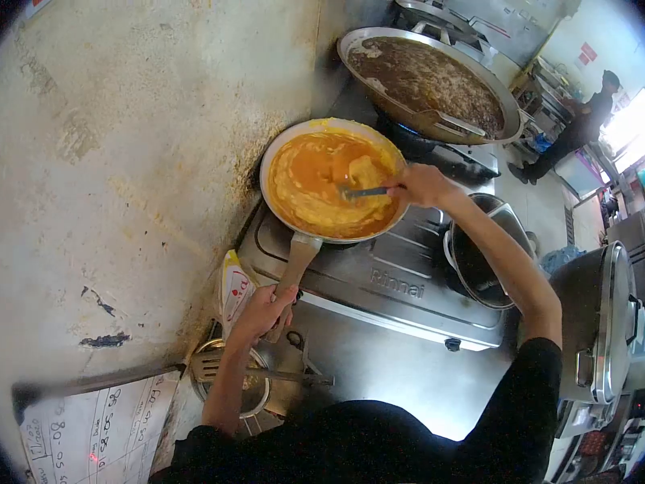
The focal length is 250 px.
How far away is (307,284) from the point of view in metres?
0.541

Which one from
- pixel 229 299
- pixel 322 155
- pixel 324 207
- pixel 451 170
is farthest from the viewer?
pixel 451 170

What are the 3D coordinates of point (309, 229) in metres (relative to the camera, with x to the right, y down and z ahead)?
(-0.024, -0.025, 0.472)

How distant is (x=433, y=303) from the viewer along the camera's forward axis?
51.8cm

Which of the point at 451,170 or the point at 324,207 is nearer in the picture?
the point at 324,207

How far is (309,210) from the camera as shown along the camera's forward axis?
478 millimetres

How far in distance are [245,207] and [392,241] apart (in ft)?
1.078

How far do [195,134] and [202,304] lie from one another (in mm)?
332

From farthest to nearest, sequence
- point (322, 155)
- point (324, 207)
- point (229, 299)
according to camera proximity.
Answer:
1. point (322, 155)
2. point (324, 207)
3. point (229, 299)

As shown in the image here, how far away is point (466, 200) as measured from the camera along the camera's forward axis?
0.993ft

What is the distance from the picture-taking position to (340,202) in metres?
0.486

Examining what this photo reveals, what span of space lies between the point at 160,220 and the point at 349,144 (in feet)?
1.452

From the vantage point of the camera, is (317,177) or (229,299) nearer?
(229,299)

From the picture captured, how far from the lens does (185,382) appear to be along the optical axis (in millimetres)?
448

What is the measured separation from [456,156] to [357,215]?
0.585 meters

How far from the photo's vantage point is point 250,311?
1.100ft

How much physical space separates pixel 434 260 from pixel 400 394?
0.377 meters

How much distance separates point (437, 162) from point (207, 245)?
2.597ft

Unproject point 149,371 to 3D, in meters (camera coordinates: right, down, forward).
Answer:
(-0.268, 0.199, 0.276)

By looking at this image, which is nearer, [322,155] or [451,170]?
[322,155]

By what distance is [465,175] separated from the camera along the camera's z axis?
31.24 inches

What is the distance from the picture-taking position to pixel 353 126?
561 millimetres

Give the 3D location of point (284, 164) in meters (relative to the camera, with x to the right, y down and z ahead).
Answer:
(-0.080, -0.163, 0.504)
